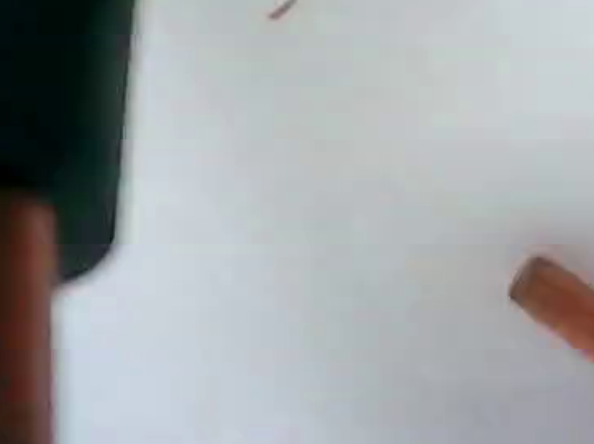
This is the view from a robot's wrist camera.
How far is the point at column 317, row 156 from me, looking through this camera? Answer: Approx. 0.172 meters.
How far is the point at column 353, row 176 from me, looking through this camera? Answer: Approx. 0.172 meters.
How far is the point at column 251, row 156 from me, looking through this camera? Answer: Approx. 0.176 meters.
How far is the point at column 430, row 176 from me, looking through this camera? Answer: Approx. 0.169 meters.
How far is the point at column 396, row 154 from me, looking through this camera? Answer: Approx. 0.168 meters.
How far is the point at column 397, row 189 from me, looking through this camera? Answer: Approx. 0.171 meters.
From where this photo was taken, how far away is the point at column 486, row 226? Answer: Approx. 0.172 meters.
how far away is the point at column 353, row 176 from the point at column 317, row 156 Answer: Approx. 0.010 meters.
